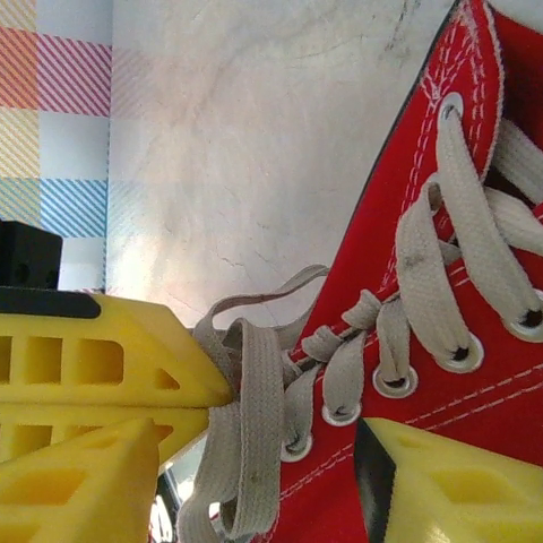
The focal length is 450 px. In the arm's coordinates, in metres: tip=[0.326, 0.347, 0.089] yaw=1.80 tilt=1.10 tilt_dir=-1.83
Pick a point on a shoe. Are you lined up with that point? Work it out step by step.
Shoe: pixel (479, 248)
Going straight down, the gripper lands at: (287, 433)
Offset right in the image ~ 0.031 m
Offset up in the image ~ 0.039 m
Image right, in the arm's axes = (cos(yaw), sin(yaw)) = (cos(1.80), sin(1.80)) = (-0.227, 0.974)
Image up, in the arm's axes = (-sin(yaw), cos(yaw)) = (-0.974, -0.227)
Move = offset right * image right + offset up * image up = 0.031 * (-0.227, 0.974) + 0.039 * (-0.974, -0.227) = (-0.045, 0.021) m
New position = tip + move = (0.326, 0.347) + (-0.045, 0.021) = (0.281, 0.368) m
Length of the move = sqrt((-0.045)**2 + 0.021**2) = 0.050 m
Lined up (within 0.02 m)? 0.050 >= 0.02, so no
